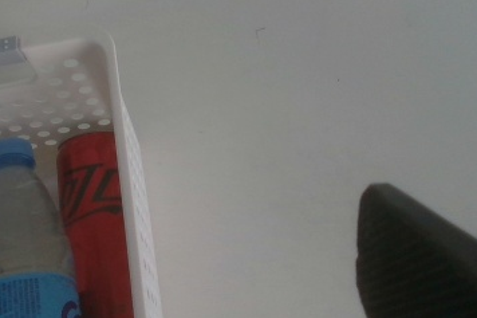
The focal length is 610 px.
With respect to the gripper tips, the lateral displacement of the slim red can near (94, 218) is 4.5 centimetres to the left.
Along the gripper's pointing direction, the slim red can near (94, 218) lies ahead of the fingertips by 22.3 centimetres.
